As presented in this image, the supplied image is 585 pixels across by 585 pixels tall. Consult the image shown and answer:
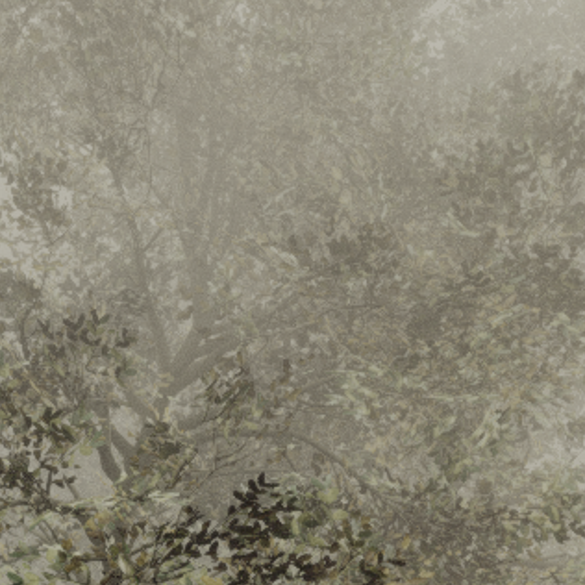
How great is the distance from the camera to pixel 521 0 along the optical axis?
41.4ft

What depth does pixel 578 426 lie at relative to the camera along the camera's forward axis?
8885mm

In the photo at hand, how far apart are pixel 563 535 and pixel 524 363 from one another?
2016mm

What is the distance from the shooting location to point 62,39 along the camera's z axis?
1119cm

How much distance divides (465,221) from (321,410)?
3.54 meters

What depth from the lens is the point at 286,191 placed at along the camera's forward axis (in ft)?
29.4

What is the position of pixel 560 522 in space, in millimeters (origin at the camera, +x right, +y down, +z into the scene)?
(2961, 2606, 6564)

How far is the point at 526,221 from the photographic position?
7076mm

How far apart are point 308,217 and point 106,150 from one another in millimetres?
2963

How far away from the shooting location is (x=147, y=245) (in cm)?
934

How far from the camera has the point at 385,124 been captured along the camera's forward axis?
8.88 m

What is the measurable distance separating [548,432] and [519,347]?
9558 millimetres

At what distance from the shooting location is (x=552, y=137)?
685 centimetres

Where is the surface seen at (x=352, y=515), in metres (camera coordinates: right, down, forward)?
(0.58, 2.17, 5.49)

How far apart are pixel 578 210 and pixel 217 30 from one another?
5231 millimetres

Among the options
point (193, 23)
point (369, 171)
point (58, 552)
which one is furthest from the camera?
point (369, 171)

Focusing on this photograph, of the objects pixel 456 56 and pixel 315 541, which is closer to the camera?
pixel 315 541

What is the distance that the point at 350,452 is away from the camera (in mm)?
10778

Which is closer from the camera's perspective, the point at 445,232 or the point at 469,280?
the point at 469,280

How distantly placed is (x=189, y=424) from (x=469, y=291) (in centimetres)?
444

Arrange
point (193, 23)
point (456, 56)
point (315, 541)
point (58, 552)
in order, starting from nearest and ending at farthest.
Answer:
point (58, 552) → point (315, 541) → point (193, 23) → point (456, 56)

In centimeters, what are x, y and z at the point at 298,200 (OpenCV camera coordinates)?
(5, -125, 913)

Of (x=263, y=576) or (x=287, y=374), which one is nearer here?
(x=263, y=576)
